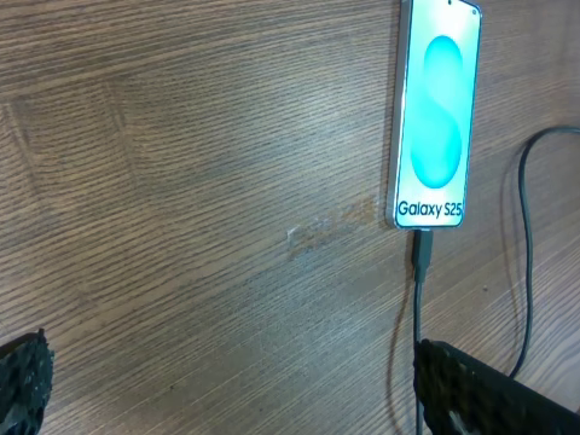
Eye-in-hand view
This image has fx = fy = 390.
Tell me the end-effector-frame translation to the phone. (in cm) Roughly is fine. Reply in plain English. Should be 12cm right, 7cm up and 19cm forward.
